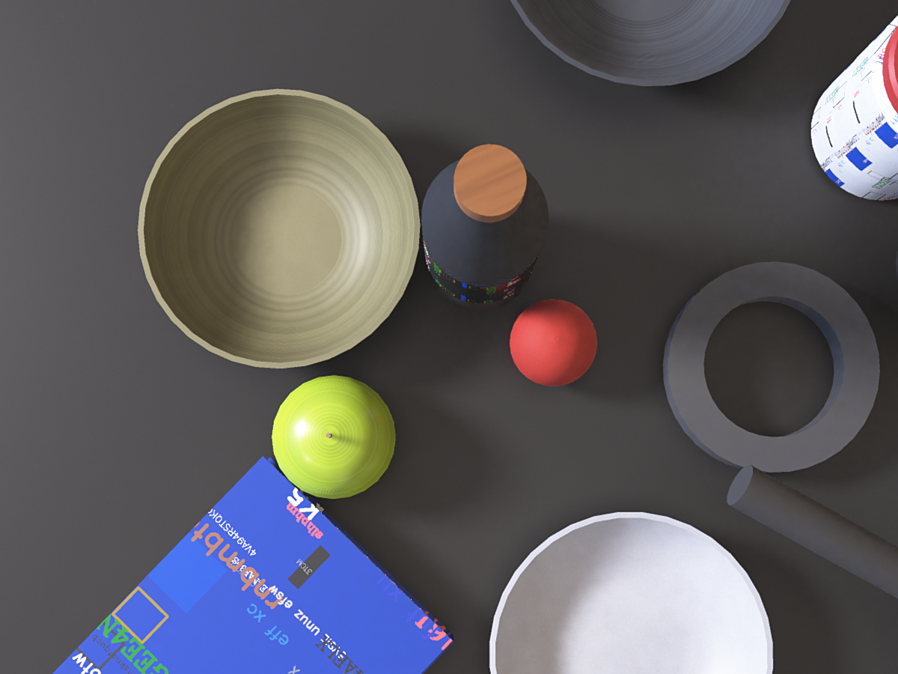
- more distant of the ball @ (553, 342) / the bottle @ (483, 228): The ball
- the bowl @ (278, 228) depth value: 0.882 meters
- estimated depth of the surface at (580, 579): 0.862 meters
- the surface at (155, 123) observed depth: 0.891 meters
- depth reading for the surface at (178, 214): 0.864 meters
